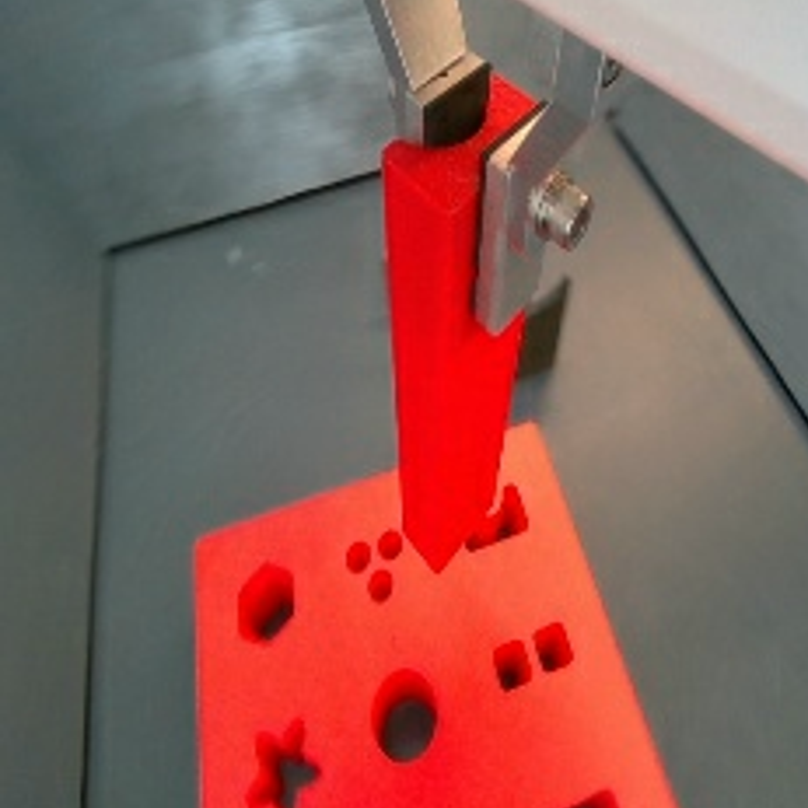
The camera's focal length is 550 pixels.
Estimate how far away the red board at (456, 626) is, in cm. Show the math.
Actual size ≈ 23.2 cm
Edge pixels: (201, 632), (607, 624)
Size in pixels = √((607 - 201)² + (632 - 624)²) = 406 px
Depth = focal length × actual size / size in pixels = 550 × 23.2 / 406 = 31.4 cm
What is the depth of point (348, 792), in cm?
27.5
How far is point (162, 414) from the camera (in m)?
0.44
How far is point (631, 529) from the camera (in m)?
0.39
